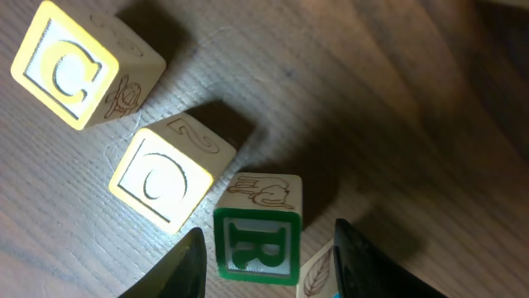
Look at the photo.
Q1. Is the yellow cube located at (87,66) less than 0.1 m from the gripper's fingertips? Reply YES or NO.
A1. YES

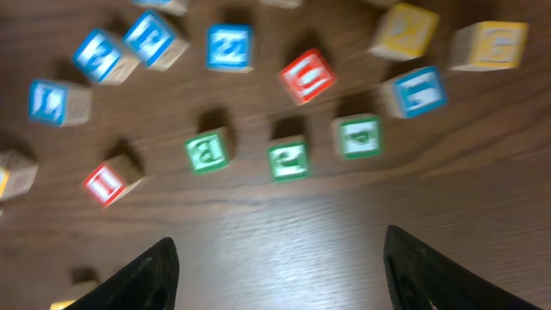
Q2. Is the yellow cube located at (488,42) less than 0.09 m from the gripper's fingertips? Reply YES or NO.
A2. NO

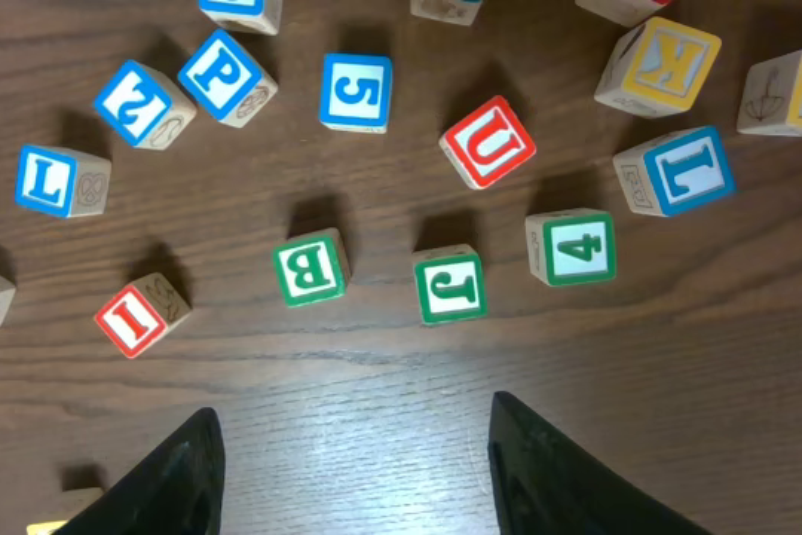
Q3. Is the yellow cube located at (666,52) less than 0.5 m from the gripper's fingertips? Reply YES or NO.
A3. YES

